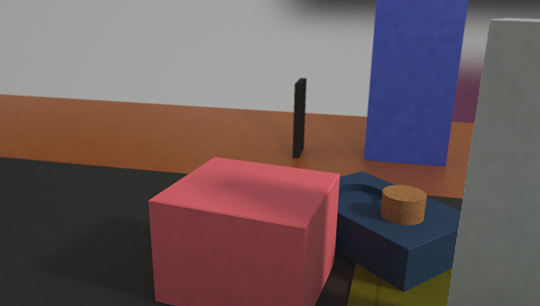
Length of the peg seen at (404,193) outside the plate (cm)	1.7 centimetres
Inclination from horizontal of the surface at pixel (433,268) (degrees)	90°
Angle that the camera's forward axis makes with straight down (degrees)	72°
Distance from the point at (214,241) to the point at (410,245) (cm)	11.9 centimetres
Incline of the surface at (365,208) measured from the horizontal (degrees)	0°
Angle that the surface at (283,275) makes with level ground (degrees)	90°
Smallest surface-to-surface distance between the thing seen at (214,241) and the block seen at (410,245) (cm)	1.1 centimetres
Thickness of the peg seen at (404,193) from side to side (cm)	2.9 centimetres
